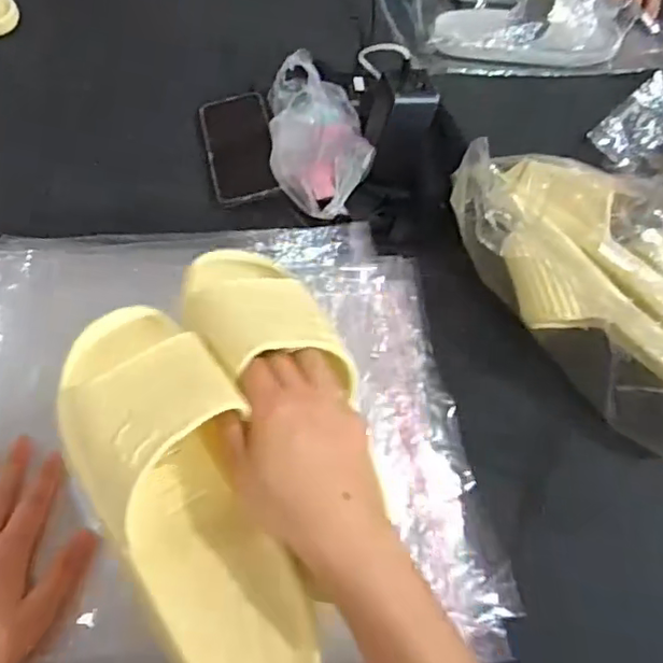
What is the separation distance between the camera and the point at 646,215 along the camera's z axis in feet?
1.79

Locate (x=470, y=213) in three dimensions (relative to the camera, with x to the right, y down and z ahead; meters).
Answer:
(0.111, -0.097, 0.510)

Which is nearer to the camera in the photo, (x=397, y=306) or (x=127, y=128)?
(x=397, y=306)

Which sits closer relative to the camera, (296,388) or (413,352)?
(296,388)

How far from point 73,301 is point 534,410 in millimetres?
413

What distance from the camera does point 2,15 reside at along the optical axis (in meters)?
0.72

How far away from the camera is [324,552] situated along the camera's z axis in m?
0.35

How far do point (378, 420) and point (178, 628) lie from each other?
0.766ft

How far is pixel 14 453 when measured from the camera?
1.487 ft

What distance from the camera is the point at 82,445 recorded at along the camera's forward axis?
1.156ft

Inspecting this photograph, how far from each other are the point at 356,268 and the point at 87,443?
1.013 ft

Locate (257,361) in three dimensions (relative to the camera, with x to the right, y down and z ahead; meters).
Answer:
(-0.048, 0.018, 0.390)

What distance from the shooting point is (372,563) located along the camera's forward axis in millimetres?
354

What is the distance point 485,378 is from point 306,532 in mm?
310

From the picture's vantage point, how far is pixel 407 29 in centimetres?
85.5

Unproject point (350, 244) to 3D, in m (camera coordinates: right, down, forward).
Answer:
(0.016, -0.083, 0.586)

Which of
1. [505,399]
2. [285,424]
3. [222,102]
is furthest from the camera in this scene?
[222,102]

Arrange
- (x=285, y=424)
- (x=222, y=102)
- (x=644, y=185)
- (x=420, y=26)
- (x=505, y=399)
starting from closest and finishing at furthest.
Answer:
(x=285, y=424), (x=644, y=185), (x=505, y=399), (x=222, y=102), (x=420, y=26)

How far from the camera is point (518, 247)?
573mm

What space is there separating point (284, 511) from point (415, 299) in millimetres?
290

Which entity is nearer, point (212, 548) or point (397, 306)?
point (212, 548)

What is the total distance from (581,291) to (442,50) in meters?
0.47

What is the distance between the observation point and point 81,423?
358 mm
